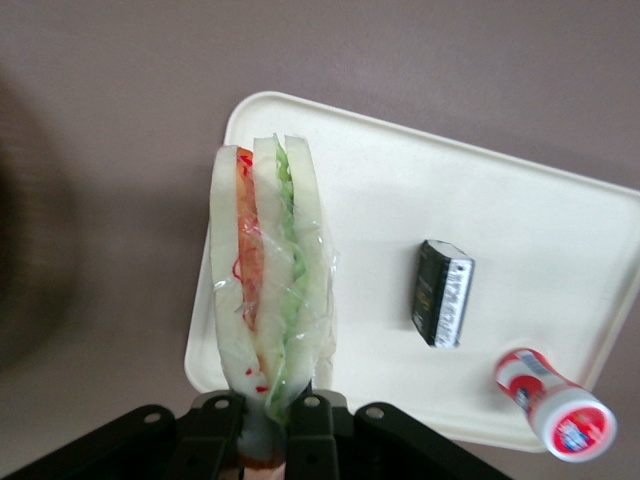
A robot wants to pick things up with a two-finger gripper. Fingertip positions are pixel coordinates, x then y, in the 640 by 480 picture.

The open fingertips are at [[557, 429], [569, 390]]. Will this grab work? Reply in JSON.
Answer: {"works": false, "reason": "too_narrow"}

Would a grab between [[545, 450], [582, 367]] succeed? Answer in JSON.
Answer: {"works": true}

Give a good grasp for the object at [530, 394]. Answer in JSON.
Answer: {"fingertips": [[519, 436], [591, 378]]}

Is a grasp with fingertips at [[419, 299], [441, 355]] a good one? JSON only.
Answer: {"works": false, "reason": "finger_hits_object"}

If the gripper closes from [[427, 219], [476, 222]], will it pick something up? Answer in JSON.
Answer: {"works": false, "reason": "misses"}

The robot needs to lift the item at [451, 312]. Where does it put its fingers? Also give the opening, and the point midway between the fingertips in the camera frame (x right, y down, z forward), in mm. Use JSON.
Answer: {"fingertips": [[395, 314], [478, 267]], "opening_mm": 81, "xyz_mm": [98, 39, 332]}

